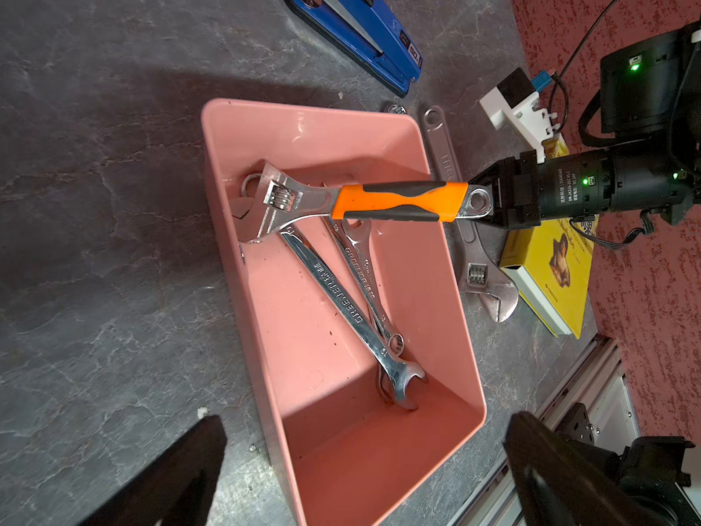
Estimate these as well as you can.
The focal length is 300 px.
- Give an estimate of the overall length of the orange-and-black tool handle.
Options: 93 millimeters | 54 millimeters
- 93 millimeters
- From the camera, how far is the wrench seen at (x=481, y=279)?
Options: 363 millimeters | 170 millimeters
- 363 millimeters
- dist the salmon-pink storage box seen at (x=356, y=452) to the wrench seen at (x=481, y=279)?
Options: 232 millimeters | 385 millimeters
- 232 millimeters
